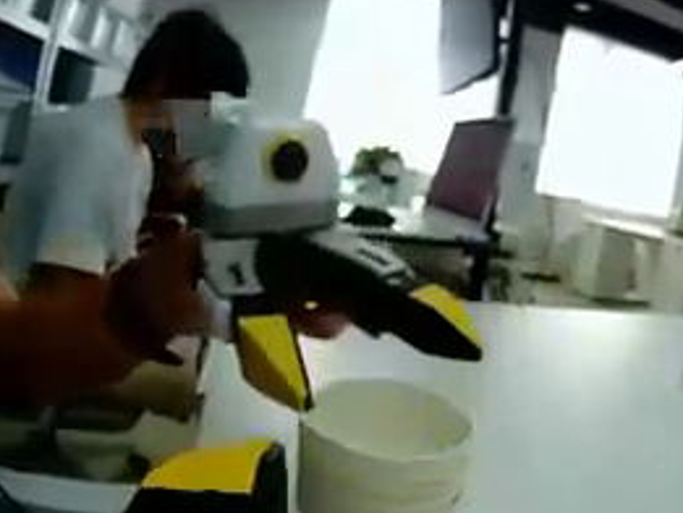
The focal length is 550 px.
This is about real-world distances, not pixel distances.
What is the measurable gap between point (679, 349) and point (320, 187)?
78.7 centimetres

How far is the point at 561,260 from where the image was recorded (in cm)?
540.9

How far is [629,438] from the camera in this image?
47.6cm

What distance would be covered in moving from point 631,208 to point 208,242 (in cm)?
606.2

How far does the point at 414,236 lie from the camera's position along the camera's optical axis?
98.9cm

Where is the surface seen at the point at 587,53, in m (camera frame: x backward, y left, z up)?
(-5.134, -2.533, 2.147)

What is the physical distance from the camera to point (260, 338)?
22.3cm

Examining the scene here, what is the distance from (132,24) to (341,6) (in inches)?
100.92

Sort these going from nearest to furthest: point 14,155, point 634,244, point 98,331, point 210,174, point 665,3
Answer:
point 210,174
point 98,331
point 14,155
point 665,3
point 634,244

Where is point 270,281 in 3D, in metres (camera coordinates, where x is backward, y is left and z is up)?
(-0.306, 0.039, -0.014)

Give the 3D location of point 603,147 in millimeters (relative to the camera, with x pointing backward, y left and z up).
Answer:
(-5300, -2740, 1141)

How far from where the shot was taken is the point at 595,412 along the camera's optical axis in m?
0.54

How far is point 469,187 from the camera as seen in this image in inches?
44.17

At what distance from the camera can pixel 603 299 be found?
4729 mm

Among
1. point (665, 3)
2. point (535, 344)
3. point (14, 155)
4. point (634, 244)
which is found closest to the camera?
point (535, 344)

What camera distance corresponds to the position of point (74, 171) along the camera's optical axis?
93.1 cm

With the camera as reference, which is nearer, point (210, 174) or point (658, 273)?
point (210, 174)

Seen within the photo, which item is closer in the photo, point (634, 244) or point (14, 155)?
point (14, 155)

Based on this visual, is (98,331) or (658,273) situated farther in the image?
(658,273)

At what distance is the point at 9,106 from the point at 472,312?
192.0 cm

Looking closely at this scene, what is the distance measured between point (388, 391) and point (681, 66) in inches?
247.61

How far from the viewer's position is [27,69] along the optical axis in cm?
228.9

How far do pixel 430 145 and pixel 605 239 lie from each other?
187.0 centimetres
